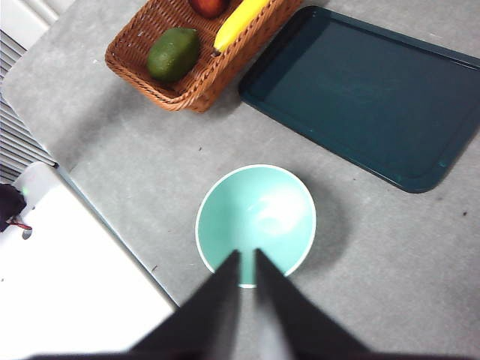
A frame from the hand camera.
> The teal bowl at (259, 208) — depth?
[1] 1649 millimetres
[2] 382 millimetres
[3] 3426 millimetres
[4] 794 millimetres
[2] 382 millimetres
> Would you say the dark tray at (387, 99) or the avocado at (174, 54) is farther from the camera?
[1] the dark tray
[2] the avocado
[2] the avocado
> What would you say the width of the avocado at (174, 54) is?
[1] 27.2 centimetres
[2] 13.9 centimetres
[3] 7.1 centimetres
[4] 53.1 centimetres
[3] 7.1 centimetres
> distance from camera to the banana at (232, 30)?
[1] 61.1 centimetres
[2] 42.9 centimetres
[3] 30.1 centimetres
[2] 42.9 centimetres
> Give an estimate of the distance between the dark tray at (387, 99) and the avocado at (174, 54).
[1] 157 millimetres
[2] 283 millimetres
[2] 283 millimetres
